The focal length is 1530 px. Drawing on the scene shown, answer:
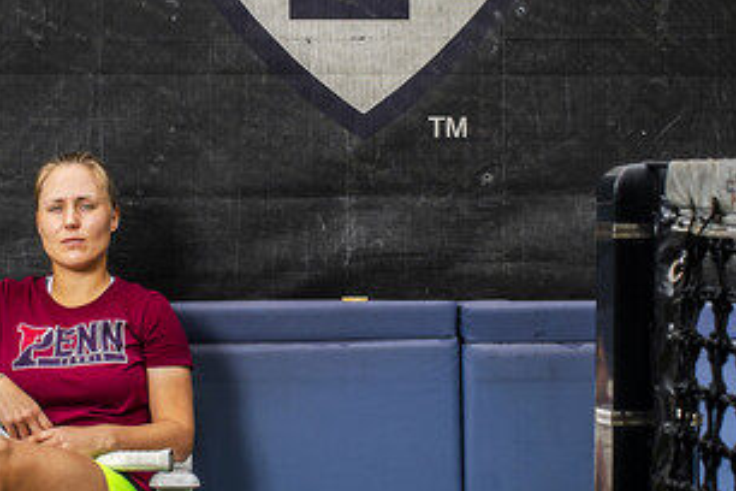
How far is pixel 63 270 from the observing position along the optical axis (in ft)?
9.70

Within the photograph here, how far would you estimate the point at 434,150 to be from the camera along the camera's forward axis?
10.6 ft

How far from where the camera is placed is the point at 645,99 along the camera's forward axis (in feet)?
10.7

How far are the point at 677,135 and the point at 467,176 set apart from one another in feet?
1.50

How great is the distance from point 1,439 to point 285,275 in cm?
84

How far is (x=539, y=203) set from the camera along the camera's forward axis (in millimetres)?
3260

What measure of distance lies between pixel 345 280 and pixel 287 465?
0.40 metres

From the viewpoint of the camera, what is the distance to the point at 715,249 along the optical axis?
179 centimetres

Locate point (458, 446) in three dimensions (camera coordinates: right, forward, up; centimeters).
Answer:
(19, 319, -41)

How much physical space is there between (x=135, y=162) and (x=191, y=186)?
13cm

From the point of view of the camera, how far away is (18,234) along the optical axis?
126 inches

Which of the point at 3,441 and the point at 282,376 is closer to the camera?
the point at 3,441

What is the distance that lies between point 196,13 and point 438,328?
83 centimetres

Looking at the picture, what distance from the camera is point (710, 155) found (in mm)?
3252

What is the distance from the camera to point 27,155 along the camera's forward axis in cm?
318

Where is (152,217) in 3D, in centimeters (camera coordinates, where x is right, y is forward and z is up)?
(-45, 320, 6)

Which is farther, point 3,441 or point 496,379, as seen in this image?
point 496,379

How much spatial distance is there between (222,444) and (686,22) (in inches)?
52.1

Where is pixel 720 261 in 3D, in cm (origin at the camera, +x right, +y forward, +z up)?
(40, 176, -2)

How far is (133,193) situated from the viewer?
320 centimetres
